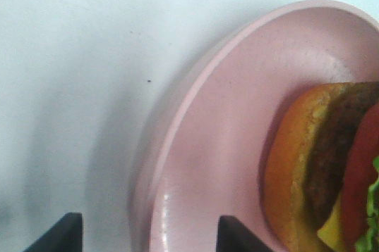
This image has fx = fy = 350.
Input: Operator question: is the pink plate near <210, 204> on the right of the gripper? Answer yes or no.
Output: Yes.
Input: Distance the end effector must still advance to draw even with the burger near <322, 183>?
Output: About 0.042 m.
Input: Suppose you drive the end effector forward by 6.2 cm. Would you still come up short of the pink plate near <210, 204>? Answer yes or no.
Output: No.
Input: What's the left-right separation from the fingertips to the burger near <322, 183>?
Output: Right: 0.077 m.
